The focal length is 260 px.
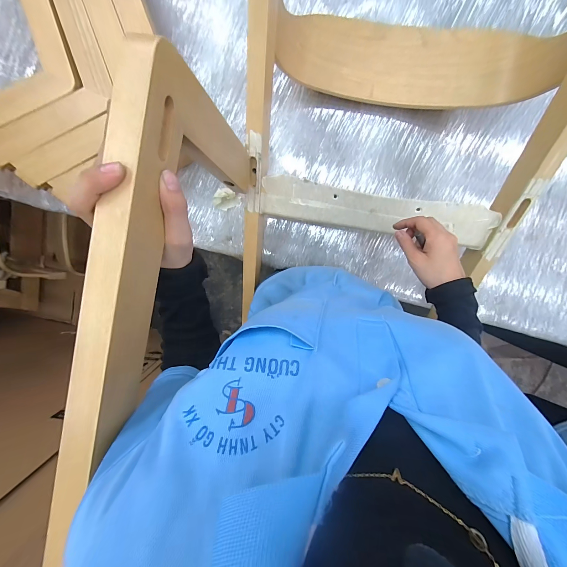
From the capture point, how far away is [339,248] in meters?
0.637

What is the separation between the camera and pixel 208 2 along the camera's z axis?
562 mm

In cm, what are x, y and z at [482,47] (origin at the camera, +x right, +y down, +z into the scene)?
(37.6, -44.5, 48.5)

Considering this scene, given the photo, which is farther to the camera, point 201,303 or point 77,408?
point 201,303

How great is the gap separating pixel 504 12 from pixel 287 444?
35.73 inches

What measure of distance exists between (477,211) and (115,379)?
0.602m

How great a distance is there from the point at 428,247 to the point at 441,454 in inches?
11.90

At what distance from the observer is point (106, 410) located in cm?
20.2

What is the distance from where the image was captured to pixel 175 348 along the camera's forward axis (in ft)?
1.108

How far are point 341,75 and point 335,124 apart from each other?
8.8 cm

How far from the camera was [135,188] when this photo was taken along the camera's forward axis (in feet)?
0.604

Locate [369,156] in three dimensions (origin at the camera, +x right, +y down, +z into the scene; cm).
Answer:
(19.9, -29.5, 59.7)

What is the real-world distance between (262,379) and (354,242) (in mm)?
520

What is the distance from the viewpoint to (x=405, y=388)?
0.567 ft

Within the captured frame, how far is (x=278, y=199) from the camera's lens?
0.520m

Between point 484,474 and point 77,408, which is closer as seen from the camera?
point 484,474

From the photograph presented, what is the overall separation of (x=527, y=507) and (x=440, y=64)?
27.58 inches

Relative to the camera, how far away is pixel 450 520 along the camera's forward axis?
128 millimetres

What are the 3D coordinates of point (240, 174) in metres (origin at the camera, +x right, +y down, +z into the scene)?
(-0.072, -0.181, 0.428)

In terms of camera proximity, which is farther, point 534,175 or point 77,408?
point 534,175

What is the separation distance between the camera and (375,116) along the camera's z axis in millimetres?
583

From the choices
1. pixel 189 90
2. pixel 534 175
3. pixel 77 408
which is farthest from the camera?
pixel 534 175

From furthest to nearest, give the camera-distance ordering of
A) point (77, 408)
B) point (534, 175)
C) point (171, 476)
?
1. point (534, 175)
2. point (77, 408)
3. point (171, 476)
